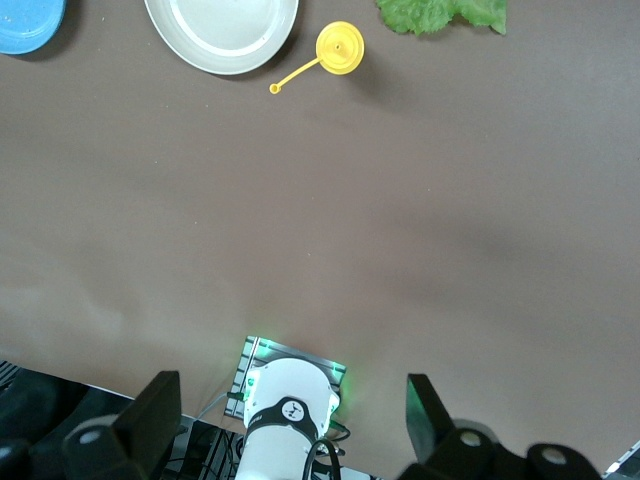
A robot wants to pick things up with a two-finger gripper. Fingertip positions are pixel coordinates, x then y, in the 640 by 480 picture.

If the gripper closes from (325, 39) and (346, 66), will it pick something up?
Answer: No

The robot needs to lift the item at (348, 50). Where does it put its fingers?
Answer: [[315, 24], [355, 81]]

